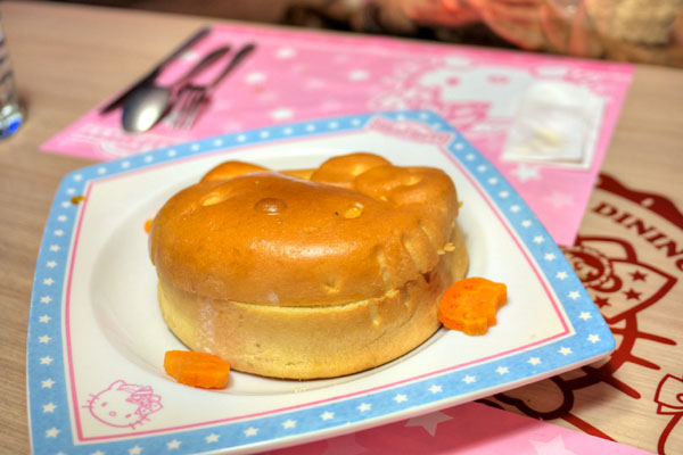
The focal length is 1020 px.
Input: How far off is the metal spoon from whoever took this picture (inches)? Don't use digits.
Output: twenty-nine inches
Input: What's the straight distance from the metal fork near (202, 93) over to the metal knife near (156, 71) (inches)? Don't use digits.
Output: two inches
